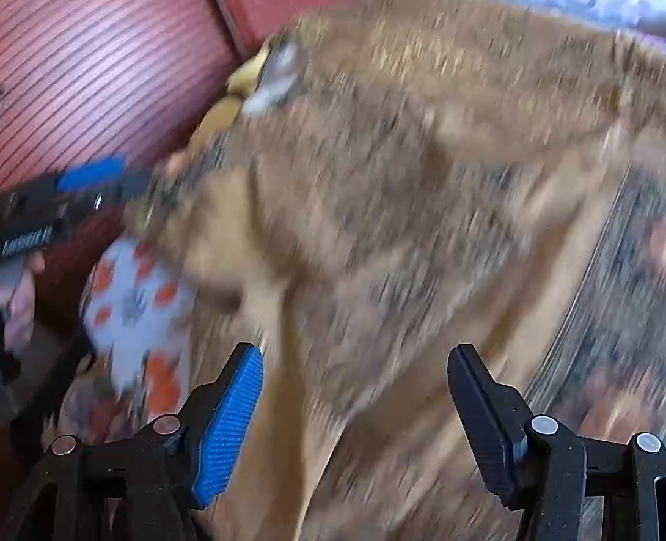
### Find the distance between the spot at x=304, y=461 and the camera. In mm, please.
126 millimeters

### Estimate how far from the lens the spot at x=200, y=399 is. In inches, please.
3.4 inches

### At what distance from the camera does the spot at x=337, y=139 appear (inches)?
9.4 inches

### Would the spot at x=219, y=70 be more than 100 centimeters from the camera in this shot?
no

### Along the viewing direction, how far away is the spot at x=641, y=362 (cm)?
10.6 centimeters

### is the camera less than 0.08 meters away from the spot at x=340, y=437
no

